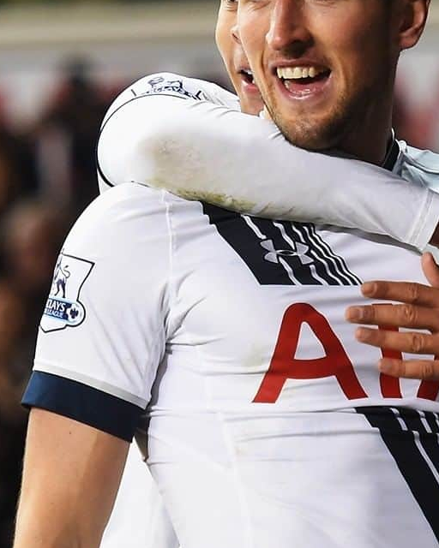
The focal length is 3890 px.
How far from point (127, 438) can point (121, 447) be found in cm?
1

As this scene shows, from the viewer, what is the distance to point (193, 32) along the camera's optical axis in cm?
1701

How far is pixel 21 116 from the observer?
17.1m

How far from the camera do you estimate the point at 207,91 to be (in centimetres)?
495

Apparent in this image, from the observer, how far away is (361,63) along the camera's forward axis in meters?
4.32

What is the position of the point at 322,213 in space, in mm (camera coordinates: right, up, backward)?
(113, 66, -4256)

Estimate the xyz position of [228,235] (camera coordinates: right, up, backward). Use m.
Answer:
(0.01, 0.04, -4.19)

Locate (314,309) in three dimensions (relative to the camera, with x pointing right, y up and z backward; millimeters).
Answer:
(100, -38, -4105)

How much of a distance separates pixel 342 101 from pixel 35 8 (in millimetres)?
14263

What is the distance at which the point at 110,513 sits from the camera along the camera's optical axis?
4045 millimetres

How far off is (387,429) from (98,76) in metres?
12.8

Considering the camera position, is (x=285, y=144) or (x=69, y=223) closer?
(x=285, y=144)

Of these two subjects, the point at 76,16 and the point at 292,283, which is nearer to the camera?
the point at 292,283

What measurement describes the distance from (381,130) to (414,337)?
2.18 ft

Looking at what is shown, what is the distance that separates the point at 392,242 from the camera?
4312mm

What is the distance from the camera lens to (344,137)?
4.45 meters

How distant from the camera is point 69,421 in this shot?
401 cm

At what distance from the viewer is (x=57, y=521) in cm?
392

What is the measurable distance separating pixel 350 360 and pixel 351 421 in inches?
3.0

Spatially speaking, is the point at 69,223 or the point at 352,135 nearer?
the point at 352,135

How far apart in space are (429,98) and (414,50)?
205 mm
